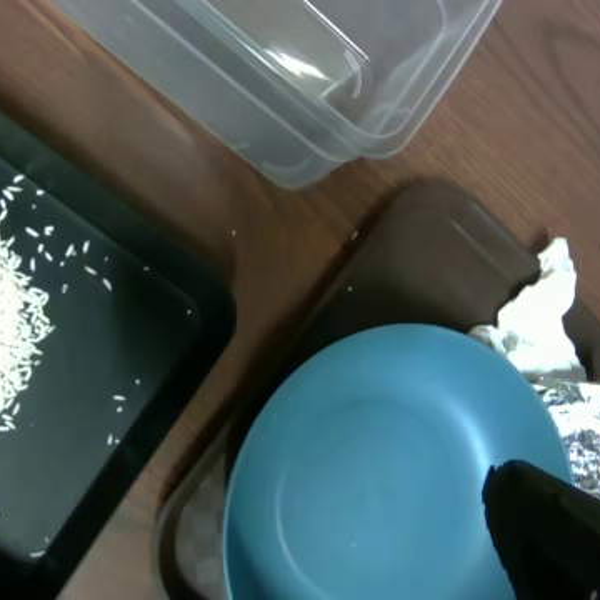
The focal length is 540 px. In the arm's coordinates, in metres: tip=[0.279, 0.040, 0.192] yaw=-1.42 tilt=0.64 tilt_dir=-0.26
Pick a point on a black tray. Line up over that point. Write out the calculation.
Black tray: at (147, 332)
Where the gripper would land: (117, 411)
Offset right in the picture ≈ 0.014 m
Offset up in the picture ≈ 0.041 m
Picture right, in the arm's axes = (cos(yaw), sin(yaw)) = (cos(-1.42), sin(-1.42)) = (0.150, -0.989)
Picture up, in the arm's axes = (-sin(yaw), cos(yaw)) = (0.989, 0.150)
Move = offset right × picture right + offset up × picture up = 0.014 × (0.150, -0.989) + 0.041 × (0.989, 0.150) = (0.043, -0.008) m
New position = tip + move = (0.279, 0.040) + (0.043, -0.008) = (0.322, 0.032) m
Distance to move = √(0.043² + (-0.008)²) = 0.044 m
Lined up before moving (within 0.02 m)? 0.044 ≥ 0.02, so no
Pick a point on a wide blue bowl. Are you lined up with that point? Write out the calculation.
Wide blue bowl: at (387, 425)
Where the gripper would land: (117, 411)
Offset right in the picture ≈ 0.156 m
Offset up in the picture ≈ -0.010 m
Picture right, in the arm's axes = (cos(yaw), sin(yaw)) = (cos(-1.42), sin(-1.42)) = (0.150, -0.989)
Picture up, in the arm's axes = (-sin(yaw), cos(yaw)) = (0.989, 0.150)
Move = offset right × picture right + offset up × picture up = 0.156 × (0.150, -0.989) + (-0.010) × (0.989, 0.150) = (0.014, -0.156) m
New position = tip + move = (0.279, 0.040) + (0.014, -0.156) = (0.293, -0.116) m
Distance to move = √(0.014² + (-0.156)²) = 0.157 m
Lined up (within 0.02 m)? 0.157 ≥ 0.02, so no
